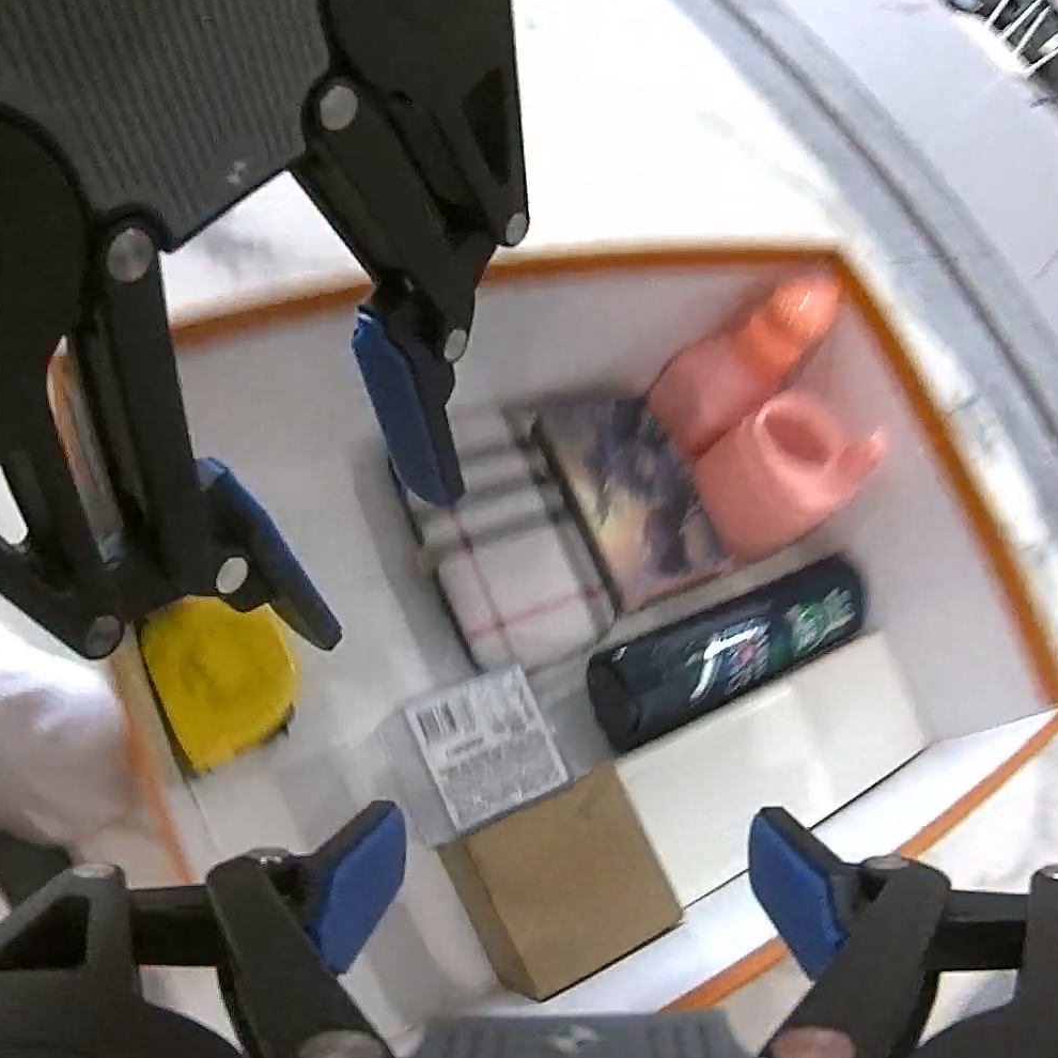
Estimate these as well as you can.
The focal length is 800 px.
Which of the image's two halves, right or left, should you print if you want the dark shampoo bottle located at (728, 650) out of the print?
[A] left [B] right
[A] left
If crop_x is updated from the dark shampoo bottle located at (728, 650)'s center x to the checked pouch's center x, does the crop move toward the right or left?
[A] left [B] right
[A] left
